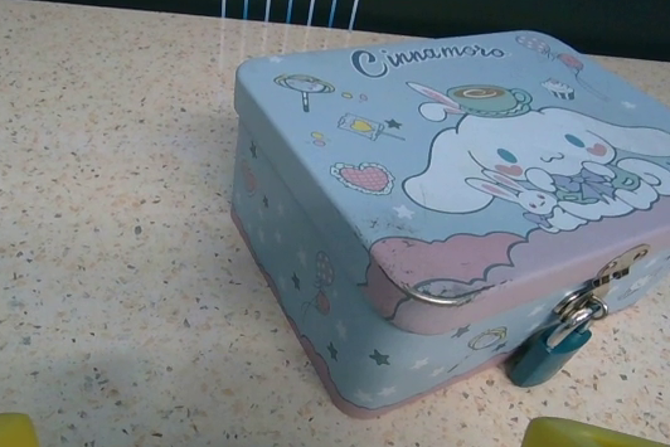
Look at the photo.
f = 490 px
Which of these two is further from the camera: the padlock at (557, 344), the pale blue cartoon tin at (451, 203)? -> The padlock.
